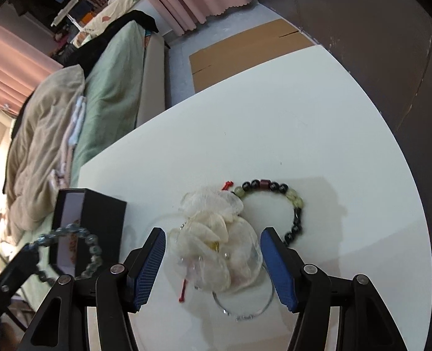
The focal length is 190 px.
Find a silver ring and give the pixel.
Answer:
[245, 311]

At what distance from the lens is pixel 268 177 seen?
14.9cm

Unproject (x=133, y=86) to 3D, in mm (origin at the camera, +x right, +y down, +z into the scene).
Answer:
(-306, -338, 621)

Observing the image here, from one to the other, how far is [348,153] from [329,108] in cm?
4.6

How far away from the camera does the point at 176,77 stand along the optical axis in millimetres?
1065

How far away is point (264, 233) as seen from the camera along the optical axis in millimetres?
108

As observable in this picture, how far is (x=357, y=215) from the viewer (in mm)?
107

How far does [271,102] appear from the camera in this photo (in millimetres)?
169

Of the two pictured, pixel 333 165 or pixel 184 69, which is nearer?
pixel 333 165

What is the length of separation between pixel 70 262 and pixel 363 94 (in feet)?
1.35

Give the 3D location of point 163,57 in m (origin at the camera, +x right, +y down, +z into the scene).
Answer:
(-0.331, -0.757, 1.025)

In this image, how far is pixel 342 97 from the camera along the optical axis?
13.6cm

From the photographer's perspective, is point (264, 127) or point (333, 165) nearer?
point (333, 165)

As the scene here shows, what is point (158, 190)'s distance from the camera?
198mm

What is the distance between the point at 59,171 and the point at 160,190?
0.34 m

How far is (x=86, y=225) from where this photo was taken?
0.523 ft

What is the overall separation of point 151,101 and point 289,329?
79.0 centimetres

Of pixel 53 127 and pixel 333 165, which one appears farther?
pixel 53 127
